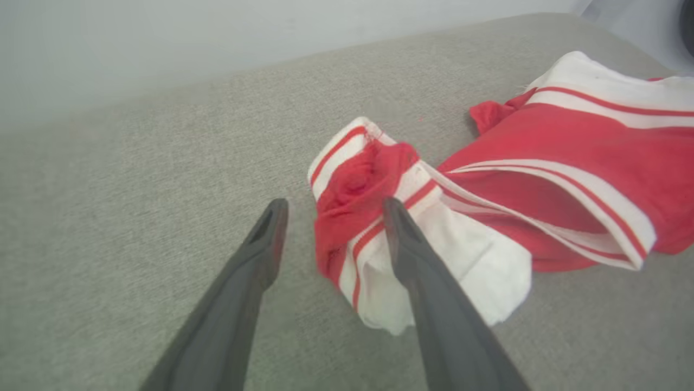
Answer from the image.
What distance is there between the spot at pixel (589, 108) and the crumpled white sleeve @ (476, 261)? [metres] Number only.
0.135
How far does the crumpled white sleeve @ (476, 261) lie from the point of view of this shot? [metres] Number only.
0.115
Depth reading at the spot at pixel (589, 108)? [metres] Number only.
0.162
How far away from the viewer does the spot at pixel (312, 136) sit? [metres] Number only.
0.207
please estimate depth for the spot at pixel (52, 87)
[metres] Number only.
0.324
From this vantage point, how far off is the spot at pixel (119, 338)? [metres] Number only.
0.126
